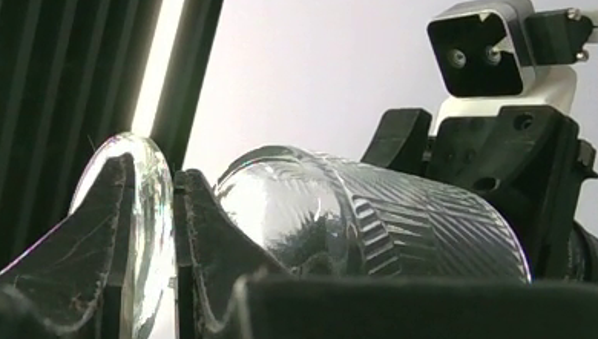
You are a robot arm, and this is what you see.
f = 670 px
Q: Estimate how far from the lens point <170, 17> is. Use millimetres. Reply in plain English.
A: The range from the camera to point <170, 17> is 2434 mm.
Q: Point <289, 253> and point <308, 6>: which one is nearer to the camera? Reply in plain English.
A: Of the two, point <289, 253> and point <308, 6>, the one nearest the camera is point <289, 253>.
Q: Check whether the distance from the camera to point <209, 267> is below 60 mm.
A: No
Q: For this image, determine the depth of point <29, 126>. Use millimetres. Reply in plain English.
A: From the lens, point <29, 126> is about 2059 mm away.
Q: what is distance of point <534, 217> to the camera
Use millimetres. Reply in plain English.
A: The camera is separated from point <534, 217> by 270 mm.
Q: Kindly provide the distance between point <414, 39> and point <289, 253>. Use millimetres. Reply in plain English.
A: Taking depth into account, point <414, 39> and point <289, 253> are 572 mm apart.
